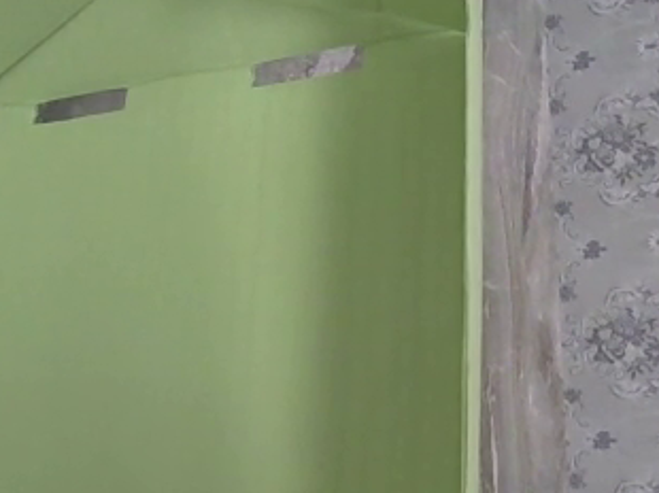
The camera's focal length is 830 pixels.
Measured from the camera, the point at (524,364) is 0.416 m away.
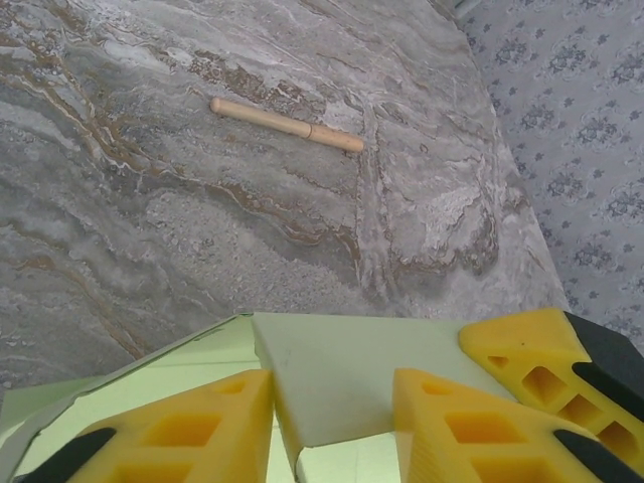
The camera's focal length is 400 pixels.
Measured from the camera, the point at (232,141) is 0.279 m away.
